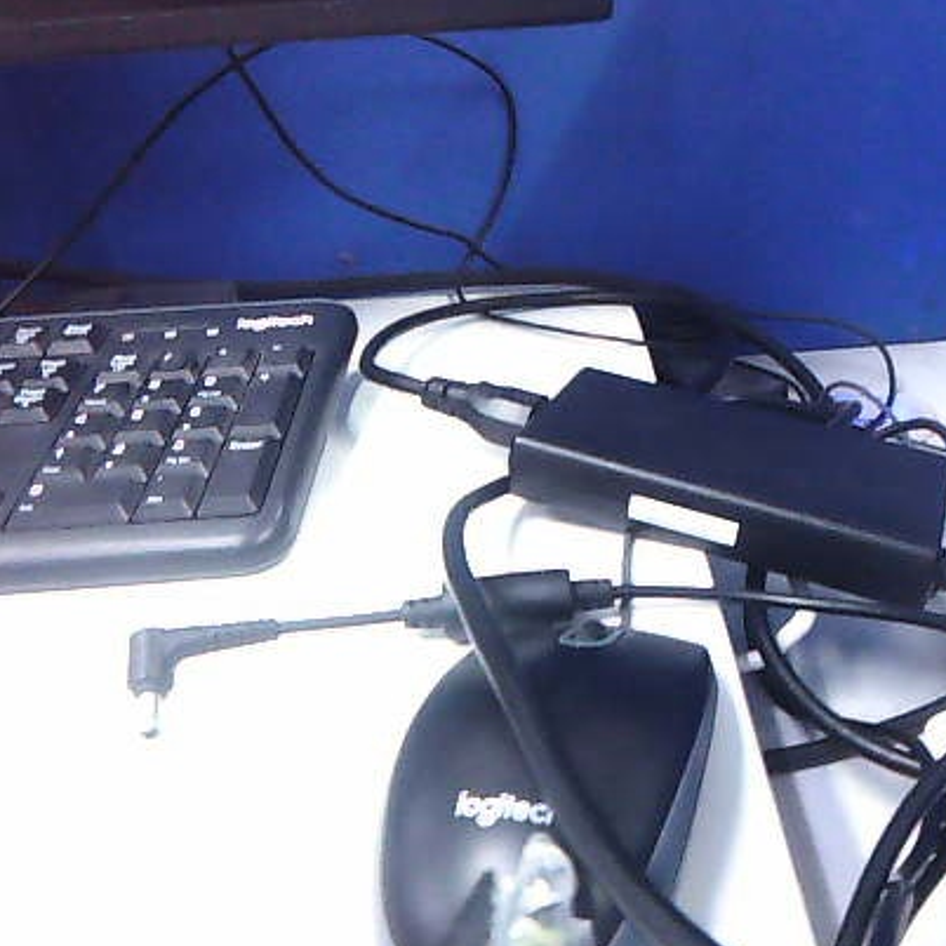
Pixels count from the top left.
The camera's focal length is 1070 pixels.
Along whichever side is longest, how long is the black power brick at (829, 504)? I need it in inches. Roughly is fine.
Along its longest axis, the black power brick at (829, 504) measures 5 in.
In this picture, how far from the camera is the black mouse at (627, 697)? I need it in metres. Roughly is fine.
The z-distance from the camera to the black mouse at (627, 697) is 0.22 m.
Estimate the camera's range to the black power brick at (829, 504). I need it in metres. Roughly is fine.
The camera sees the black power brick at (829, 504) at a depth of 0.31 m.
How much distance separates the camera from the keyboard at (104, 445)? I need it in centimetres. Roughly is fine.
Along the camera's viewing axis, the keyboard at (104, 445) is 35 cm out.
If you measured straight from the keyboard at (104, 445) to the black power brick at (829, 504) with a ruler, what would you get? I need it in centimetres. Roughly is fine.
The distance of the keyboard at (104, 445) from the black power brick at (829, 504) is about 23 cm.
